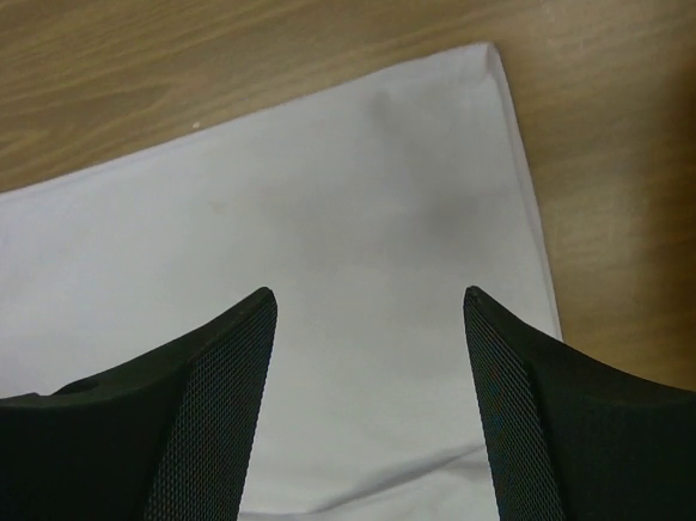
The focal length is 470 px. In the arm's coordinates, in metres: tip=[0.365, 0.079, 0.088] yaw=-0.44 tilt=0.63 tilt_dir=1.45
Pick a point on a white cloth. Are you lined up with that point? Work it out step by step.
White cloth: pixel (367, 197)
Spot straight below the gripper: (405, 239)
Offset right in the image ≈ -0.017 m
Offset up in the image ≈ 0.020 m
Image right, in the arm's axes = (cos(yaw), sin(yaw)) = (cos(-0.44), sin(-0.44)) = (0.905, -0.426)
Image up, in the arm's axes = (-sin(yaw), cos(yaw)) = (0.426, 0.905)
Move = offset right × image right + offset up × image up = -0.017 × (0.905, -0.426) + 0.020 × (0.426, 0.905) = (-0.007, 0.025) m
Target = tip + move = (0.365, 0.079) + (-0.007, 0.025) = (0.358, 0.104) m
Distance to move = √((-0.007)² + 0.025²) = 0.026 m
Lined up (within 0.02 m)? 0.026 ≥ 0.02, so no
